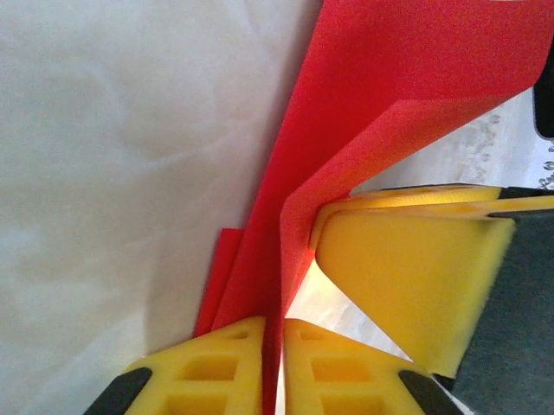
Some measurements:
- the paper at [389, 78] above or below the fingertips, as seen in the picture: above
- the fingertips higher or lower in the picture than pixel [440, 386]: higher
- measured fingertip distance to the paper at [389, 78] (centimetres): 7.5
